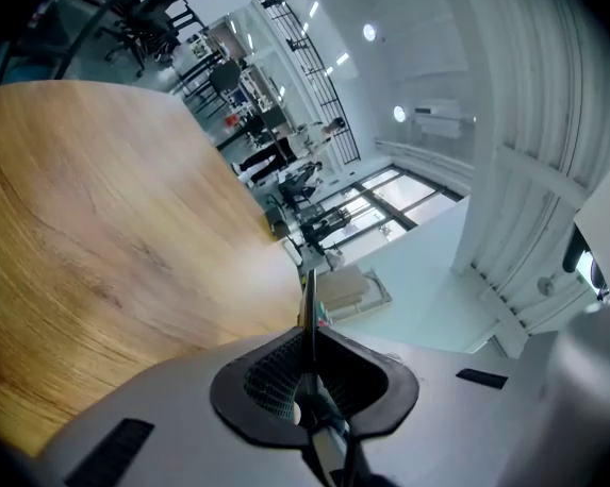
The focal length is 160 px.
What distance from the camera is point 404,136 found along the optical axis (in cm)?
463.1

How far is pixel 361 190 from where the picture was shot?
5.027 meters

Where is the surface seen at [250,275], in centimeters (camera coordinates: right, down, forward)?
(-15.1, 9.0, 42.9)

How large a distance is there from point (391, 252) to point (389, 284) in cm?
67.0

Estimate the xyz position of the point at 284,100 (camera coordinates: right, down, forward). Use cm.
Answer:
(-69.2, -488.5, 443.5)

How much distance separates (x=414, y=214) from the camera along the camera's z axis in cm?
357.4

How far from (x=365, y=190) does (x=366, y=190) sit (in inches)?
1.55

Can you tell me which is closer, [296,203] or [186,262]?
[186,262]

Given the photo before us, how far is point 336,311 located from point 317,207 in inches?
136.91

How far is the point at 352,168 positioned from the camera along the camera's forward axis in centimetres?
563.0

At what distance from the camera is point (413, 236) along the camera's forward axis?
2820 mm

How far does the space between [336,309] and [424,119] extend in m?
5.746

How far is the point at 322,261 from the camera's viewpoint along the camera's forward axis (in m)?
2.741

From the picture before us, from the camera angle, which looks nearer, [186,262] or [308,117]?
[186,262]

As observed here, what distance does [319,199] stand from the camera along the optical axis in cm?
554.3

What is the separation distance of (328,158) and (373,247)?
154.61 inches

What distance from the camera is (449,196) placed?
3403 millimetres

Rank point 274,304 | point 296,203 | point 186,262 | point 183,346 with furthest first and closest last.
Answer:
1. point 296,203
2. point 274,304
3. point 186,262
4. point 183,346

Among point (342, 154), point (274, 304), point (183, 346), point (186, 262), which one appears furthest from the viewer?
point (342, 154)

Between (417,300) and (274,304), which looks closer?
(274,304)

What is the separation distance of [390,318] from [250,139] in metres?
5.908

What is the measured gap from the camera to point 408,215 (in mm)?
3642

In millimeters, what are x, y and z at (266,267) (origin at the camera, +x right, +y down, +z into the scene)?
(-135, 84, 555)
